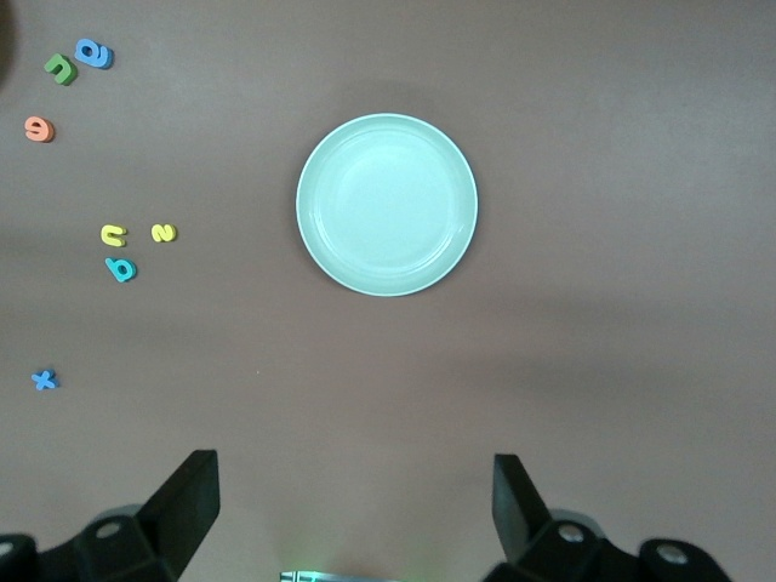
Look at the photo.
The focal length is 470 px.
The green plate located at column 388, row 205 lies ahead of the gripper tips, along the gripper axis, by 38.7 cm.
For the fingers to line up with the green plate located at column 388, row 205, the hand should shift 1.2 cm to the right.
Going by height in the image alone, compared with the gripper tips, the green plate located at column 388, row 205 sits higher.
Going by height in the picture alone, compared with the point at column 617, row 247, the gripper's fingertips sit lower.
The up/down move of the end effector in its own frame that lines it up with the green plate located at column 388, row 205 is 11.5 cm up.
